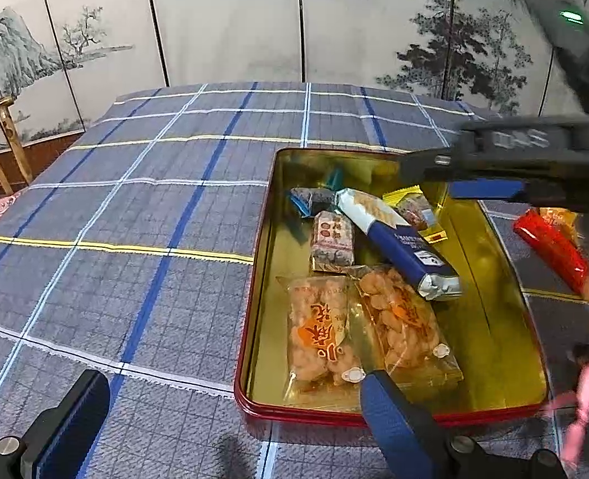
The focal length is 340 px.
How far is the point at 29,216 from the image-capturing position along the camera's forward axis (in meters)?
0.320

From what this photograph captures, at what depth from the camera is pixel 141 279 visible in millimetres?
252

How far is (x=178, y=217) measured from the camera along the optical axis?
1.021ft

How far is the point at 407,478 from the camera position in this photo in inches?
2.72

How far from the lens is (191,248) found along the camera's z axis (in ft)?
0.914

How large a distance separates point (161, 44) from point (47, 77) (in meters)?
0.596

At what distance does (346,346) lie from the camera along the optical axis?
0.192m

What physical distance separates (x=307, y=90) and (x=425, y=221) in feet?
1.362

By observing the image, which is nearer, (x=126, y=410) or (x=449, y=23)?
(x=126, y=410)

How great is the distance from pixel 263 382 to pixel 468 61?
1.241 meters

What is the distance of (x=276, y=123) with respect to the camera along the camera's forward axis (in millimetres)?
475

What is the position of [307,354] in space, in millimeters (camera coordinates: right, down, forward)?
(9, 65, 189)

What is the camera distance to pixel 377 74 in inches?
41.84

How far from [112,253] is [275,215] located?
0.149 m

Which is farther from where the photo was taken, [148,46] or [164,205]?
[148,46]

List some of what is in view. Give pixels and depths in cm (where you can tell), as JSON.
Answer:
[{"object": "red-rimmed gold tin", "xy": [492, 356], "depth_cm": 20.7}, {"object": "red packet", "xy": [551, 247]}]

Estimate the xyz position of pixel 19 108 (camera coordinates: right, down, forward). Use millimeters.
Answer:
(-1264, -691, 1161)

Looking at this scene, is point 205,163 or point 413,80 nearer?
point 205,163
